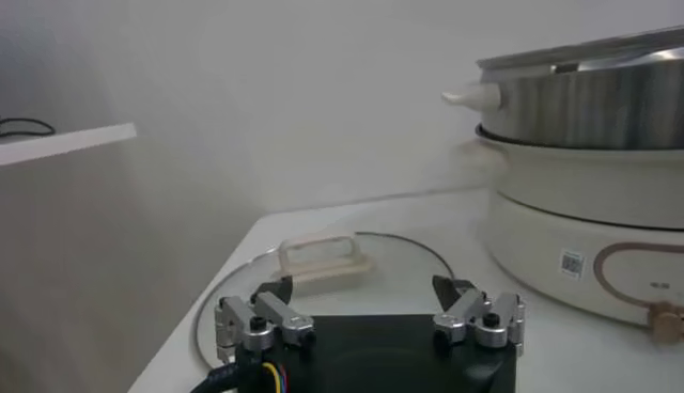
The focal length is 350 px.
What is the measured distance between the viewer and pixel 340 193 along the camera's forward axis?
2.199 feet

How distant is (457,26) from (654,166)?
423mm

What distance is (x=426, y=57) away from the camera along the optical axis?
1.912ft

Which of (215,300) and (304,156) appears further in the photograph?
(304,156)

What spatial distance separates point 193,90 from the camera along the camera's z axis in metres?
0.615

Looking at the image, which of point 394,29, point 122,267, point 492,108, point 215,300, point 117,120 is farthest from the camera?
point 122,267

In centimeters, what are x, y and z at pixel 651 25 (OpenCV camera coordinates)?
(48.2, -27.5, 54.9)

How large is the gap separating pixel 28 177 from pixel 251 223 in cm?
44.0

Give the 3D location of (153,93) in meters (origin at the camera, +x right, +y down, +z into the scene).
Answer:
(-0.341, -0.189, 0.619)

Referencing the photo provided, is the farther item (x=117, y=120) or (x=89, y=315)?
(x=89, y=315)

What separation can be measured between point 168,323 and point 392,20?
30.50 inches

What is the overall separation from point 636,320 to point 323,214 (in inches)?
18.10

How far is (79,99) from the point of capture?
0.627 meters

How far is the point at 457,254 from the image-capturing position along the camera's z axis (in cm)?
43.2

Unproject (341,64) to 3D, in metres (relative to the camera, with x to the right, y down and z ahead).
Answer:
(-0.007, -0.229, 0.593)

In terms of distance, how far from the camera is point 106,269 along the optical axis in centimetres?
74.5

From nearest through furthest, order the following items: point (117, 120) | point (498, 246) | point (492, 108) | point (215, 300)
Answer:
point (492, 108), point (498, 246), point (215, 300), point (117, 120)

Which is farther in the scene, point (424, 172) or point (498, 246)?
point (424, 172)

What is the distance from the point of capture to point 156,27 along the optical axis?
0.583 metres

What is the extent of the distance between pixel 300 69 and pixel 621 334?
547mm

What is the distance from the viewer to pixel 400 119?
619 mm

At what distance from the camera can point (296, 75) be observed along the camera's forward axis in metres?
0.601

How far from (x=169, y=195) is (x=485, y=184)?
23.85 inches
